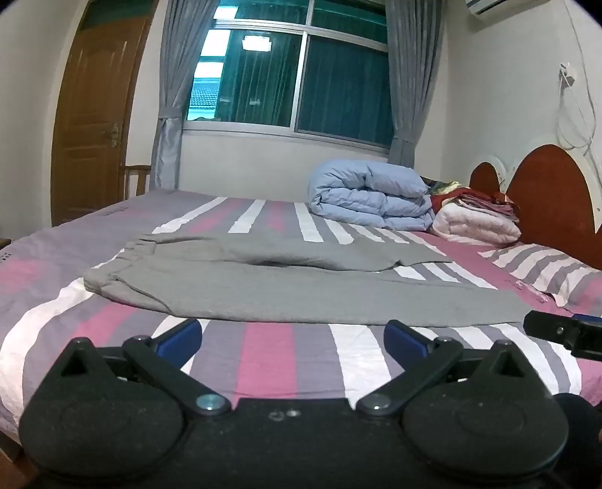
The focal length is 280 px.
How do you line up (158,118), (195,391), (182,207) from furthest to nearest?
(158,118)
(182,207)
(195,391)

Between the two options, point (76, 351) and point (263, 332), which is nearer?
point (76, 351)

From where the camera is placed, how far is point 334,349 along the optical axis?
0.30 m

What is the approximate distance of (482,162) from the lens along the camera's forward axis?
1425mm

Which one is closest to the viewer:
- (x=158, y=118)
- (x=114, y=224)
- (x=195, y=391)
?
(x=195, y=391)

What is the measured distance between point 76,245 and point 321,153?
5.672 ft

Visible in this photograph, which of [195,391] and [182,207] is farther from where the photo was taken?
[182,207]

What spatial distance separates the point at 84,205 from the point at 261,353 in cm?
227.4

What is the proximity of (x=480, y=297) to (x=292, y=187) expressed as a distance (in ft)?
5.30

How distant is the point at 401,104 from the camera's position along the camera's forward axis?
1745mm

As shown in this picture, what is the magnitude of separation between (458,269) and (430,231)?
51.0cm

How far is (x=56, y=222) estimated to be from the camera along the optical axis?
1.76m

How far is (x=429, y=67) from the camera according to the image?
5.492 ft

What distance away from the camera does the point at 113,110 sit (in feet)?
5.17

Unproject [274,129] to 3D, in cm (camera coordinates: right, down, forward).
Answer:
(-14.9, -89.8, 185.8)

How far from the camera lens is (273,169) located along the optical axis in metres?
1.90

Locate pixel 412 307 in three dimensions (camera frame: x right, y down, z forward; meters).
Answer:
(0.194, 0.086, 0.434)

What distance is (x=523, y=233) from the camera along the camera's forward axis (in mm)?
1063

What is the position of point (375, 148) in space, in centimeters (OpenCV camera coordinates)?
(60.9, -82.1, 197.2)

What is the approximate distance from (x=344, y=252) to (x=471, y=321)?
342mm

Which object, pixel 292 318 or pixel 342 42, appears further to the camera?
pixel 342 42

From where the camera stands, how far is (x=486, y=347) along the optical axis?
1.059ft

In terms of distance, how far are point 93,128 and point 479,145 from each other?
2.82m
